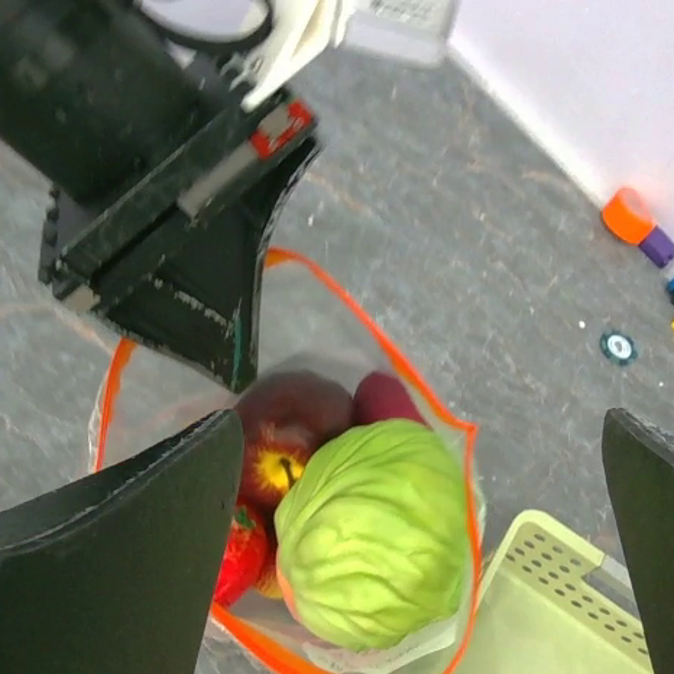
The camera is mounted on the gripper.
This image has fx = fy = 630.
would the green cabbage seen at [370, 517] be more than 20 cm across no
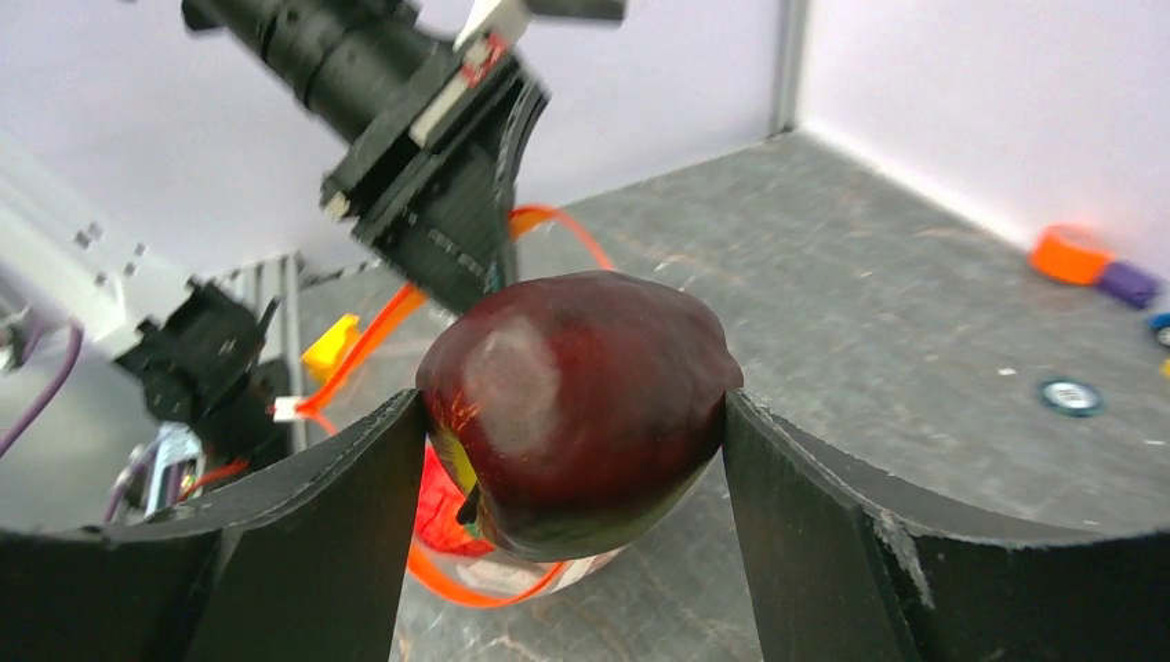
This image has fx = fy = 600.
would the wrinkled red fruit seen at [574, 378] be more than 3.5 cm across yes
